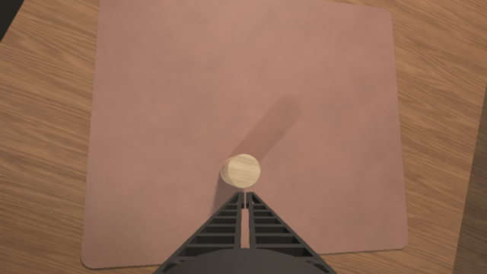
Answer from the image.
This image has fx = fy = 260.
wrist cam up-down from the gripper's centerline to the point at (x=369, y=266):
18.6 cm down
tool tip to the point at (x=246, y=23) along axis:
25.5 cm
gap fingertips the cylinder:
11.7 cm
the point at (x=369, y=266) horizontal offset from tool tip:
18.0 cm right
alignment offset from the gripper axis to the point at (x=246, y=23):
0.1 cm right / 16.3 cm up
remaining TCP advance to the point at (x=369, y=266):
18.6 cm
